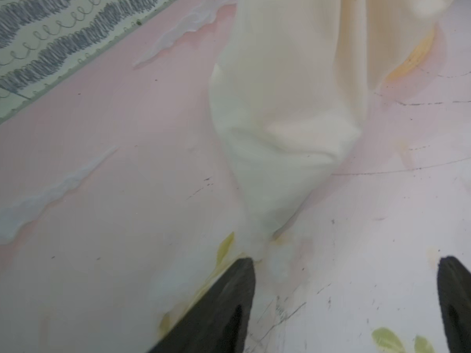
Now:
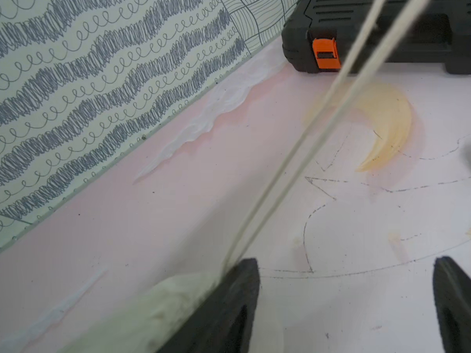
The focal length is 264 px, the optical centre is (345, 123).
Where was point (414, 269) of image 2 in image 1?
[419, 175]
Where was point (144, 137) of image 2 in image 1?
[139, 22]
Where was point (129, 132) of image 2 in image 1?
[123, 14]
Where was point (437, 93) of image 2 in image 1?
[466, 9]
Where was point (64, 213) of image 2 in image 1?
[63, 91]
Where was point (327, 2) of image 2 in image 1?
out of view
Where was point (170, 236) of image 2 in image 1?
[177, 123]
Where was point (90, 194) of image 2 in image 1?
[87, 75]
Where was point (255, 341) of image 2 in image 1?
[266, 220]
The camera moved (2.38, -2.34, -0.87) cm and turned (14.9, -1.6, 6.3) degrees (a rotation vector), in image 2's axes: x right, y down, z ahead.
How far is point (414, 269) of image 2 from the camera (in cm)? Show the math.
In image 1: (419, 175)
Lens distortion: small, but non-square pixels can throw off triangulation
Estimated depth ~ 24.8 cm
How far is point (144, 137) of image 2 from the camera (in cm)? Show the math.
In image 1: (139, 22)
Lens distortion: small, but non-square pixels can throw off triangulation
Estimated depth ~ 45.6 cm
